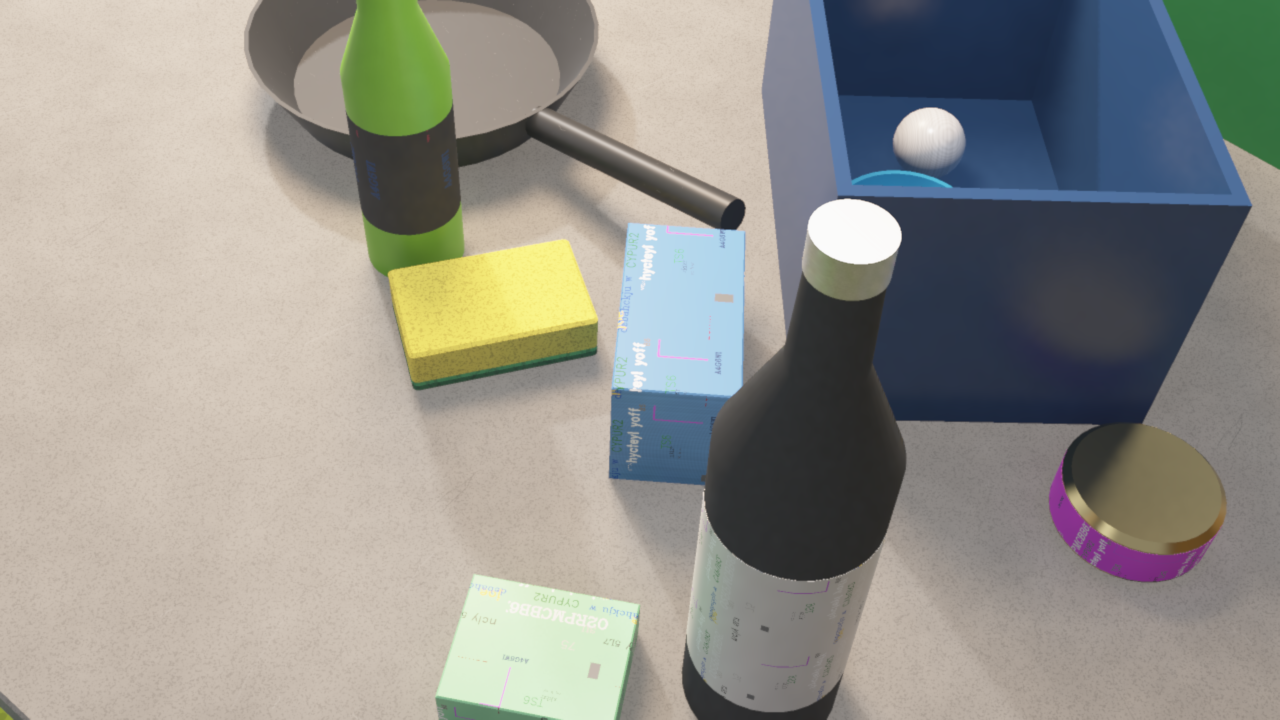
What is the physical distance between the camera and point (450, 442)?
0.757m

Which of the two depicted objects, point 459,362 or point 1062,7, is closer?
point 459,362

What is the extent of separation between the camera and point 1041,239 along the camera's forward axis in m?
0.672

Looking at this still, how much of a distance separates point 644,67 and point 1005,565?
0.458 m

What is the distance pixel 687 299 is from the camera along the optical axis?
0.729 metres

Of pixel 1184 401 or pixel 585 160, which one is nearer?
pixel 1184 401

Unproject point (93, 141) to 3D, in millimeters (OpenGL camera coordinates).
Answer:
(-365, 146, -912)

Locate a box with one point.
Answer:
(675, 349)

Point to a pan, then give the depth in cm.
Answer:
(487,83), 96.1 cm

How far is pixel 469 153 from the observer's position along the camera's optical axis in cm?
88.9

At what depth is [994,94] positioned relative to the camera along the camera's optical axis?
3.180 ft

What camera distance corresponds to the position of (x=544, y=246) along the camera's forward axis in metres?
0.818

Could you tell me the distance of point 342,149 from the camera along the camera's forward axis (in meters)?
0.895

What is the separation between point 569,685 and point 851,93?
511mm

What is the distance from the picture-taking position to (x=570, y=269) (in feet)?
2.643

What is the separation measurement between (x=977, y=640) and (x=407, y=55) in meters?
0.422

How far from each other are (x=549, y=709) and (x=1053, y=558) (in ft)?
0.928

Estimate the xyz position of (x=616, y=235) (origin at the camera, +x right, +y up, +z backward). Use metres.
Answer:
(-0.015, 0.079, -0.871)

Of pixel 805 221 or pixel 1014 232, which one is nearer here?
pixel 1014 232
